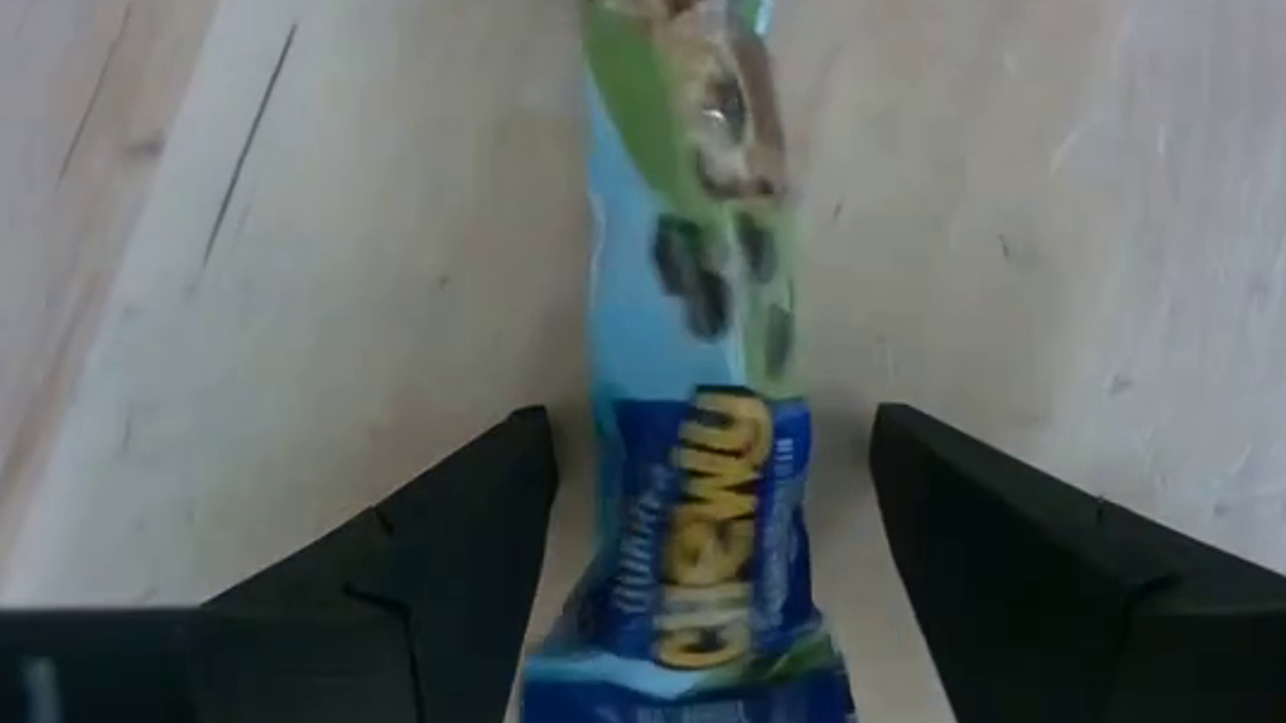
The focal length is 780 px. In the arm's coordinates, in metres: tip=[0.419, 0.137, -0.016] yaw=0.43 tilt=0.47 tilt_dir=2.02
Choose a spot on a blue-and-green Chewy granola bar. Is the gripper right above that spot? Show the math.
Blue-and-green Chewy granola bar: at (695, 367)
Going straight down, the gripper lands at: (731, 450)
Gap right in the picture ≈ -0.006 m
Gap up in the picture ≈ 0.011 m
Picture right, in the arm's axes = (cos(yaw), sin(yaw)) = (cos(0.43), sin(0.43)) = (0.909, 0.417)
Picture up, in the arm's axes = (-sin(yaw), cos(yaw)) = (-0.417, 0.909)
Move = gap right × picture right + gap up × picture up = -0.006 × (0.909, 0.417) + 0.011 × (-0.417, 0.909) = (-0.010, 0.007) m
Goal = tip + move = (0.419, 0.137) + (-0.010, 0.007) = (0.409, 0.144) m
Distance to move = √((-0.010)² + 0.007²) = 0.012 m
Lined up (within 0.02 m)? 0.012 < 0.02, so yes
